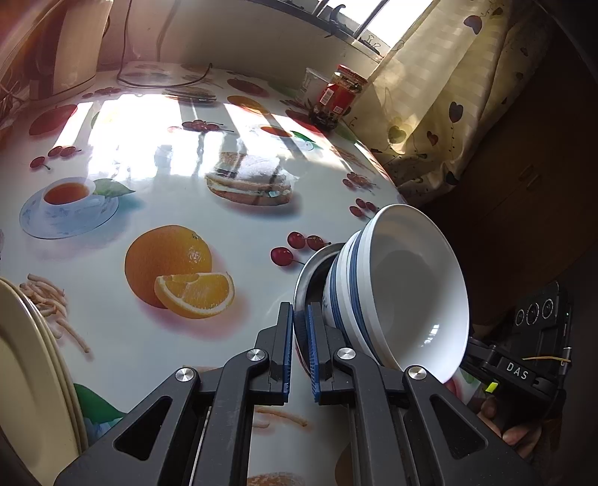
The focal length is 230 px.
Is the distance from the camera to the fruit-print table located at (157, 156) smaller than the distance from the camera to the red-labelled jar located at (336, 96)? True or false?

True.

How far would I have to move to get from the fruit-print table located at (157, 156) to the red-labelled jar located at (336, 96) in a straight line? Measure in millimetres. Number only.

333

How much distance separates the camera from the point at (133, 138)? Measure in millimetres. Number only.

177

Estimate the true distance between the point at (133, 138) and the point at (282, 121). Measure in millimetres. Number only.

242

Out of the point at (213, 101) and the point at (176, 186), which one is the farther away?

point at (213, 101)

How much distance separates the camera from the point at (282, 121)? Measure in millimetres. Number only.

341

So how far away from us is the point at (222, 271) in this picture? Measure in millimetres. Number only.

158

What's the distance from my viewpoint to the point at (244, 311)? Measure in millimetres. Number only.

150

